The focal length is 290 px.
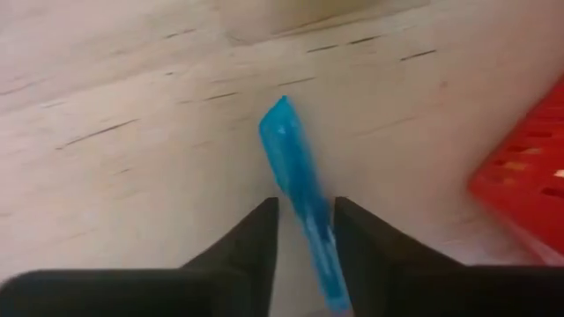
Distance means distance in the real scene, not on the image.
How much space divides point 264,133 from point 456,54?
76 mm

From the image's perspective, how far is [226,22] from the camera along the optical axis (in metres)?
0.09

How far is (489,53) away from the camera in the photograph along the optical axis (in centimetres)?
10.5

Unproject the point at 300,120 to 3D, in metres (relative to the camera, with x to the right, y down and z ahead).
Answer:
(0.008, -0.014, 0.102)

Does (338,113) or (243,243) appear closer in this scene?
(243,243)

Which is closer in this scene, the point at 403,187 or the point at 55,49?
the point at 55,49

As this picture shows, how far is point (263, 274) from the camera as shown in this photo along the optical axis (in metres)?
0.07

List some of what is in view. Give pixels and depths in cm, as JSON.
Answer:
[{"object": "light blue marker", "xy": [298, 180], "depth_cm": 10.1}]

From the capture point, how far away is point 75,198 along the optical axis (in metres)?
0.10

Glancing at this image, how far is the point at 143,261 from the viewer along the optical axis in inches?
4.21

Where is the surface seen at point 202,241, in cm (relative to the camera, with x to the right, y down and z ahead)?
(-2.9, 3.1, 10.8)

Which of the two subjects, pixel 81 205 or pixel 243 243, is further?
pixel 81 205

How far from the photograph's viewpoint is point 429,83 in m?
0.10

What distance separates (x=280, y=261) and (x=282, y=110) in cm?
5.9

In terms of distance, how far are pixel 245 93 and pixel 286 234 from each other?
54mm

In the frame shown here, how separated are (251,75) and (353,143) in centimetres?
4.5

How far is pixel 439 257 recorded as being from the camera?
0.06 m

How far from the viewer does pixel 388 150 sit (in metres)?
0.11
